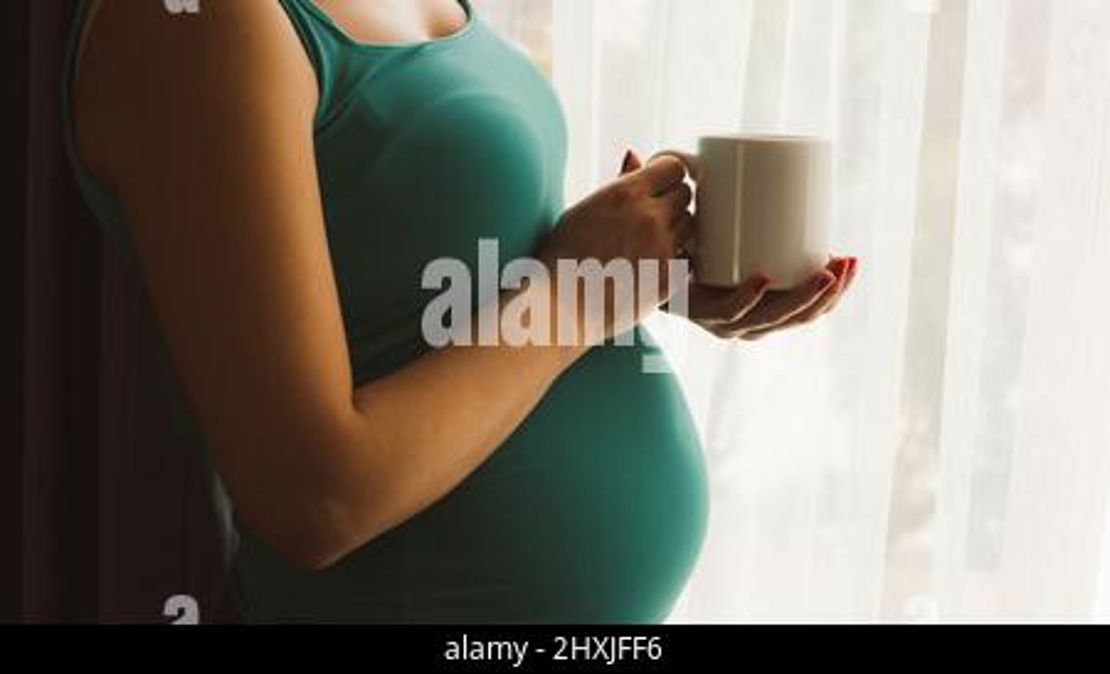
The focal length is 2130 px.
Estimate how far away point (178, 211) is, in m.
1.154
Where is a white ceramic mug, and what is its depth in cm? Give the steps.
Location: (760, 208)
Opposite edges: (743, 282), (770, 137)
Span in pixels = sqrt((770 - 743)^2 + (282 - 137)^2) = 147 px
Physical span ≈ 9.3 cm
Distance from the camera = focal length * physical span / span in pixels = 2130 * 9.3 / 147 = 134.8 cm
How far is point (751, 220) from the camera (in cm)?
132.8
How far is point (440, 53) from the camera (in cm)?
129.3
